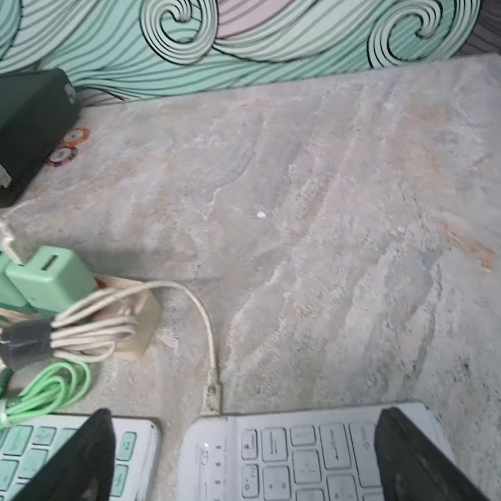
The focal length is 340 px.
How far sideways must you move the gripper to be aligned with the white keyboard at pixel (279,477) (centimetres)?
right: 2.2

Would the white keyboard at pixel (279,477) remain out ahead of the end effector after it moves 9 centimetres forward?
No

